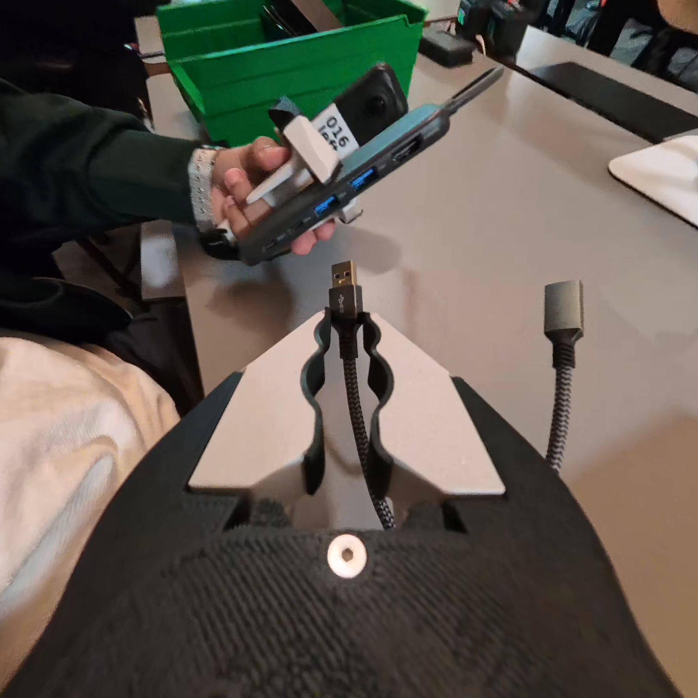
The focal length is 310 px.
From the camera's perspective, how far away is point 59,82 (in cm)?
70.2

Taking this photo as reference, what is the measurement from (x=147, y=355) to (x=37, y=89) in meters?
0.873

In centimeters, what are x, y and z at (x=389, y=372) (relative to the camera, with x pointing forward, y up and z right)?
(9.6, -0.7, 1.2)

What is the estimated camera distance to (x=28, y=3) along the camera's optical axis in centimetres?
61.7

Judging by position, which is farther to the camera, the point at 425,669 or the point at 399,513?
the point at 399,513

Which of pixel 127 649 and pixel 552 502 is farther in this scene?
pixel 552 502

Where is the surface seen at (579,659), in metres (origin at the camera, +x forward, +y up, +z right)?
(0.042, -0.040, 0.030)

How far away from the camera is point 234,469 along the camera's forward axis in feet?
0.222

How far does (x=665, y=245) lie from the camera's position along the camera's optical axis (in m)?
0.294

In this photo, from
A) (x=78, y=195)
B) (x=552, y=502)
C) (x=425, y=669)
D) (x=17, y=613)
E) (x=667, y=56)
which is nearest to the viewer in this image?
(x=425, y=669)

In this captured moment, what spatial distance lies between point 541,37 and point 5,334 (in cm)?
95.1

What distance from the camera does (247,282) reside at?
281 mm

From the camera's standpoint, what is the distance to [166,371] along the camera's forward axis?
32.1 cm

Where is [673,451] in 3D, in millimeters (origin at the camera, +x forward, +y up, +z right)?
(200, -64, 204)

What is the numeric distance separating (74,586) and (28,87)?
3.709ft

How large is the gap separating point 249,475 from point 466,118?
540 millimetres

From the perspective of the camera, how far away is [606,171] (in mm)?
358

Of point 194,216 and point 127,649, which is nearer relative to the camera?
point 127,649

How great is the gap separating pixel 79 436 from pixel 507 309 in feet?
1.072

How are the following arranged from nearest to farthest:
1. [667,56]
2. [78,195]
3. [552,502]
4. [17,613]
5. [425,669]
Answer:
[425,669] → [552,502] → [17,613] → [78,195] → [667,56]

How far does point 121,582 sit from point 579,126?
0.604 meters

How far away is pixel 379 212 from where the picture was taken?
1.077 ft

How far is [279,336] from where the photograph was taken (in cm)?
25.2
